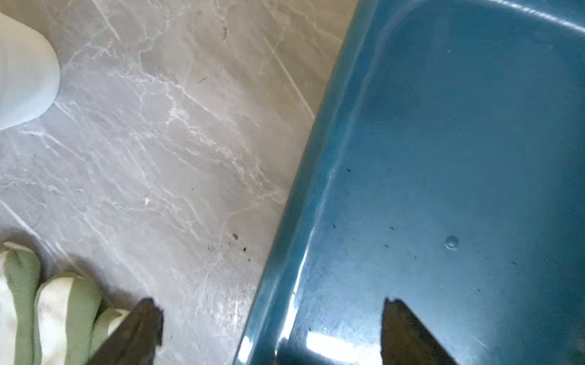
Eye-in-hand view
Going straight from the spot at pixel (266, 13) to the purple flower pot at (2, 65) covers 0.12 metres.
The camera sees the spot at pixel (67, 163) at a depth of 0.19 metres.
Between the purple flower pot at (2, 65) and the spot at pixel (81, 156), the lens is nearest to the purple flower pot at (2, 65).
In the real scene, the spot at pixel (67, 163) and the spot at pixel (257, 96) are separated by 0.11 metres, point to point.
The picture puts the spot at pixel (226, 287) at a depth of 0.20 metres.
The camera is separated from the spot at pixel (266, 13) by 0.16 metres.
